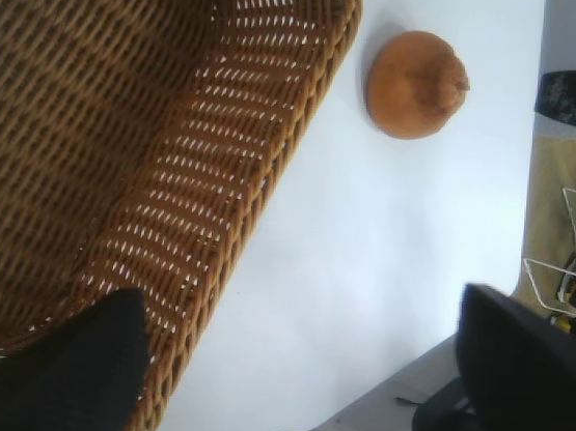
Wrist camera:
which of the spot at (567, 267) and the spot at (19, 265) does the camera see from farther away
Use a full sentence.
Of the spot at (567, 267) and the spot at (19, 265), the camera is farther from the spot at (567, 267).

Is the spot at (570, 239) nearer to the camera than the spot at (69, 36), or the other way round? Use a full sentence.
Of the spot at (570, 239) and the spot at (69, 36), the one nearer the lens is the spot at (69, 36).

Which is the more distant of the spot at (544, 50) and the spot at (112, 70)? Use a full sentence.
Measured from the camera, the farther of the spot at (544, 50) and the spot at (112, 70) is the spot at (544, 50).

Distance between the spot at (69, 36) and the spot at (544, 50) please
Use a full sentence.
The spot at (69, 36) and the spot at (544, 50) sit about 0.554 m from each other.

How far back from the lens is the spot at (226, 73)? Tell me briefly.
The depth of the spot at (226, 73) is 0.308 m.

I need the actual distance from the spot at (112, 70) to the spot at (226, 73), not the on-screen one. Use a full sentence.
The Euclidean distance from the spot at (112, 70) to the spot at (226, 73) measures 0.062 m.

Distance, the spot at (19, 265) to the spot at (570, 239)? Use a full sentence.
The spot at (19, 265) and the spot at (570, 239) sit about 3.306 m from each other.

